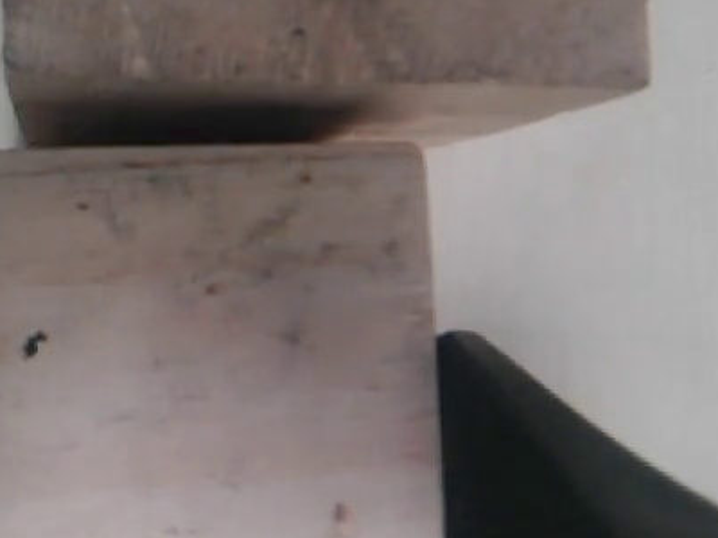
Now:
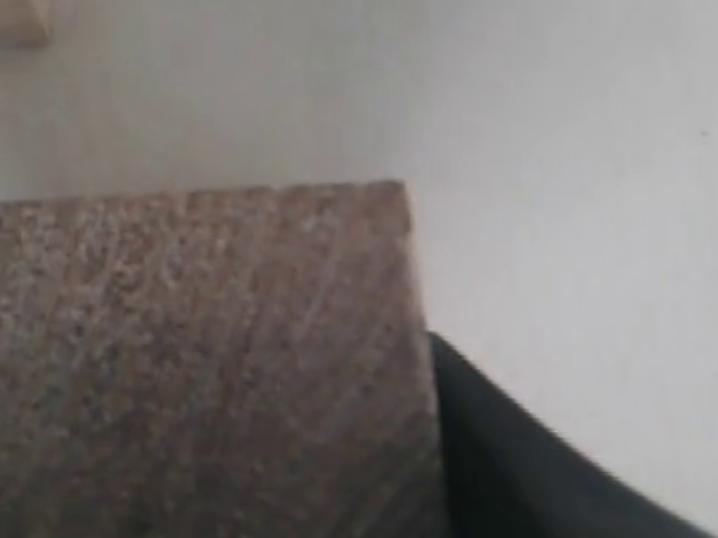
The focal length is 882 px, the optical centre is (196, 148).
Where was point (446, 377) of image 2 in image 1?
on the gripper
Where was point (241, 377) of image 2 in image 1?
moved
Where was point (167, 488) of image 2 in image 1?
on the gripper
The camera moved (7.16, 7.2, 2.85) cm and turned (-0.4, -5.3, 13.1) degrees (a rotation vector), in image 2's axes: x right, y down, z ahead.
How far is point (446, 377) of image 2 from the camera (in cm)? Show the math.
In image 1: it moves with the camera, so can't triangulate
Depth ≈ 9.8 cm
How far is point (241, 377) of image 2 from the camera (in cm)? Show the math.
In image 1: it moved, so can't triangulate
Depth ≈ 8.9 cm
